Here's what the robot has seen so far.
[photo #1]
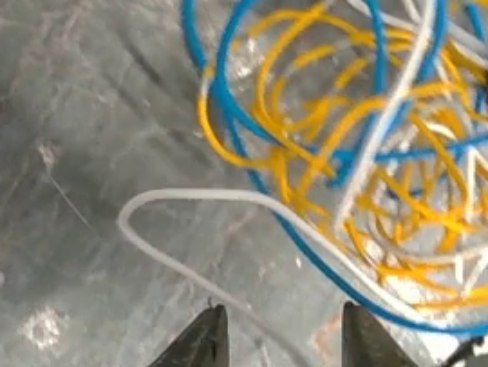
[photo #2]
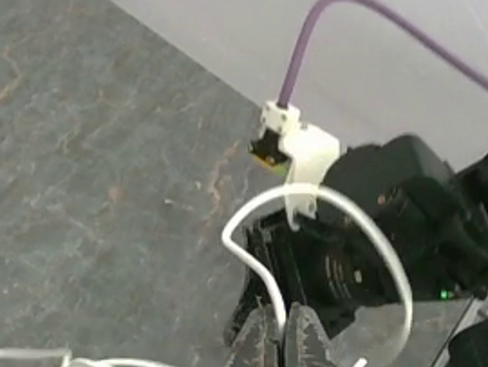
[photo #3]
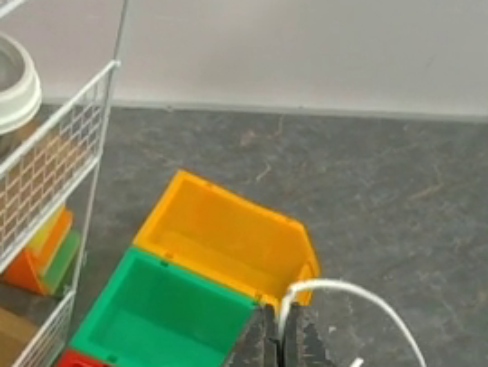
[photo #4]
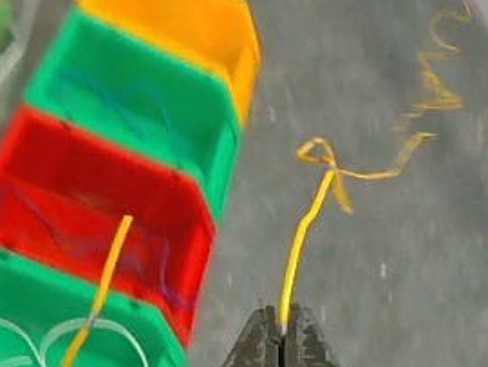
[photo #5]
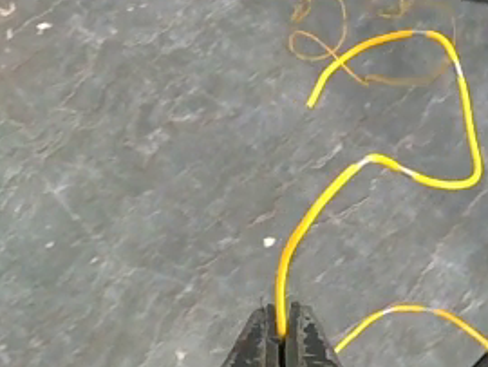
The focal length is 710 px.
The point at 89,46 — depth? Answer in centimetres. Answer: 48.2
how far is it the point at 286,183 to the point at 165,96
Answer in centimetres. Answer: 10.0
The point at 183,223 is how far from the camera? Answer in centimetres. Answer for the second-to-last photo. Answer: 58.5
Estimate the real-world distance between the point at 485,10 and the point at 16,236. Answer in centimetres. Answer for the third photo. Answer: 82.8
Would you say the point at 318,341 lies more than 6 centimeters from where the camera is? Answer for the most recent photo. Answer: yes
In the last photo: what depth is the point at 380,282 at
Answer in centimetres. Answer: 47.2
